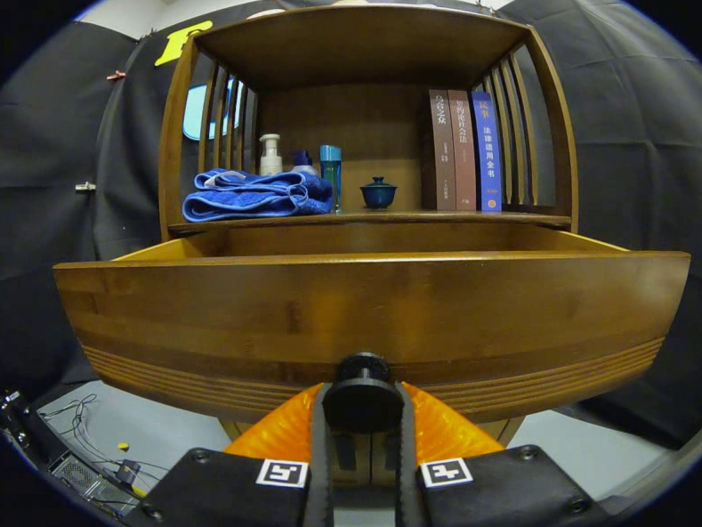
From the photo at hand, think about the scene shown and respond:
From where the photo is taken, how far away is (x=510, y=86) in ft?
1.231

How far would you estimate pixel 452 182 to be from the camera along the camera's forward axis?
1.543ft

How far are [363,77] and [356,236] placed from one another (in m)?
0.510

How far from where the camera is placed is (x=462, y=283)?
13.0 centimetres

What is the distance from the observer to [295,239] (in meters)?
0.341

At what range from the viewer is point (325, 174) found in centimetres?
51.3

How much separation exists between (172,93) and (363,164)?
448 millimetres

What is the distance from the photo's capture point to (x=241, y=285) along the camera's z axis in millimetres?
137

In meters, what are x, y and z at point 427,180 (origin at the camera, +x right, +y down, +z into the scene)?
(0.151, -0.192, 0.547)

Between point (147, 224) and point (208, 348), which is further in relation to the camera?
point (147, 224)

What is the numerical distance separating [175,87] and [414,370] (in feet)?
1.557

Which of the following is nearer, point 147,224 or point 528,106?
point 528,106

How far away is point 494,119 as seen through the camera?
42.5 cm

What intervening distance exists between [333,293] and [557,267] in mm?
117

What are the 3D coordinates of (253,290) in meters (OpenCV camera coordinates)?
(-0.048, 0.015, 0.138)

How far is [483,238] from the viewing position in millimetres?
327

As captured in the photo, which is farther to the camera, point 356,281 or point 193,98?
point 193,98
